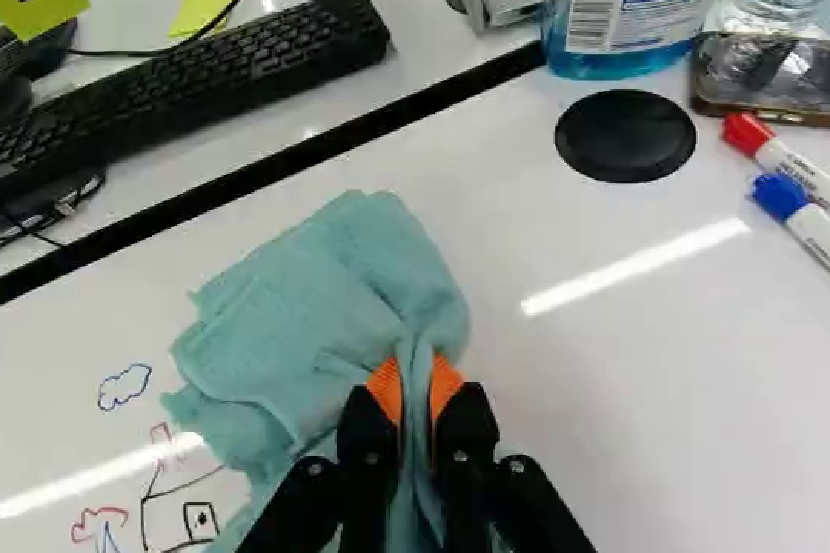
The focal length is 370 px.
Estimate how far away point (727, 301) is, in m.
0.20
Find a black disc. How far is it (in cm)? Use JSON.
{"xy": [621, 135], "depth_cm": 25.5}
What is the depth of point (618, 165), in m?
0.25
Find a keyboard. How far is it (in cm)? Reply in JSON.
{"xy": [252, 65], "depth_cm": 32.0}
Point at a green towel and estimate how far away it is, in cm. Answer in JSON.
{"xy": [352, 289], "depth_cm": 21.7}
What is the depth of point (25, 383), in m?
0.26
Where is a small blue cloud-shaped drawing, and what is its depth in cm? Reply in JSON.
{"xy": [123, 387], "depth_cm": 24.7}
